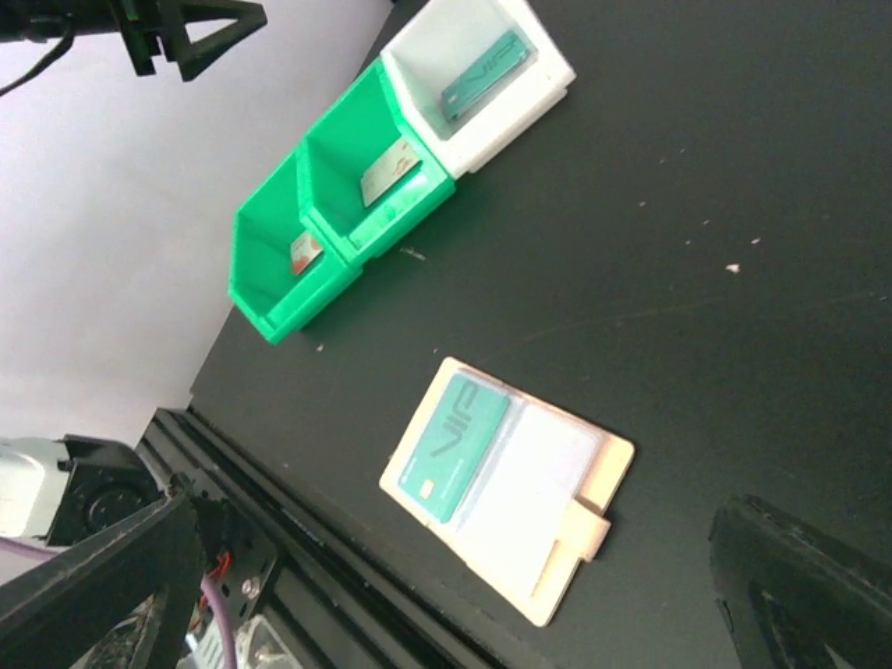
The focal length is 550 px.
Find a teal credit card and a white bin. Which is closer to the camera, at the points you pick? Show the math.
Teal credit card: at (468, 411), depth ~ 35.8 cm
White bin: at (456, 38), depth ~ 52.9 cm
Depths: 35.8 < 52.9
Closer to the camera: teal credit card
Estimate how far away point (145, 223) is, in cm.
68.5
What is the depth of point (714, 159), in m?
0.325
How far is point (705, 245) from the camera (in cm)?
30.5
